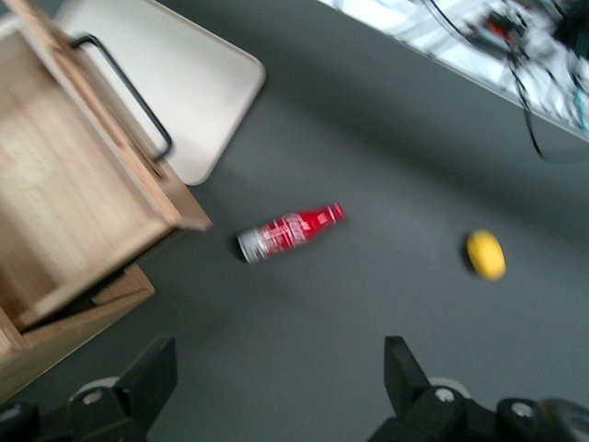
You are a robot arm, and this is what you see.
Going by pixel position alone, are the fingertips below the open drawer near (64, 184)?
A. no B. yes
B.

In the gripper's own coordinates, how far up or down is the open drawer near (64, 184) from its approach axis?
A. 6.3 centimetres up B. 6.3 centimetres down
A.

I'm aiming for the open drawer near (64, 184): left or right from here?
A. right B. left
B.

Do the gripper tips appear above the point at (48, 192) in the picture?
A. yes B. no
B.

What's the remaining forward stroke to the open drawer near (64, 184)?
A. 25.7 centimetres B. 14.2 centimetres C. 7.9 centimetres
A.

